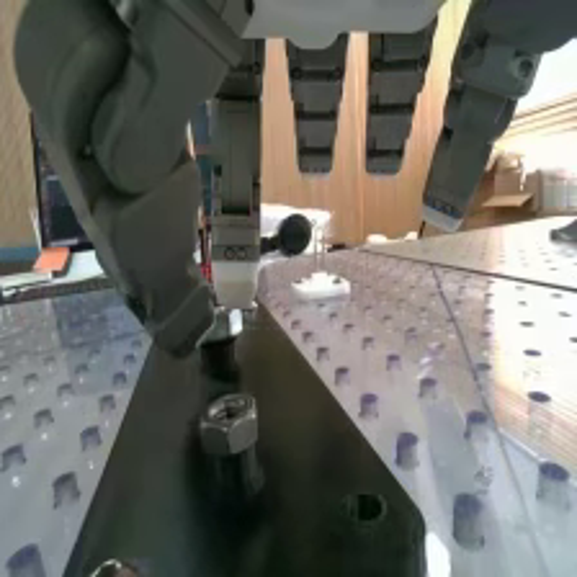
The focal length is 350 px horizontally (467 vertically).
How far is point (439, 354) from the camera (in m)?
0.156
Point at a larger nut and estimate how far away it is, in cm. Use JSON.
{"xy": [230, 426], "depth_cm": 7.8}
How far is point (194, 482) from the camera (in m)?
0.088
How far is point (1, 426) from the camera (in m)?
0.145
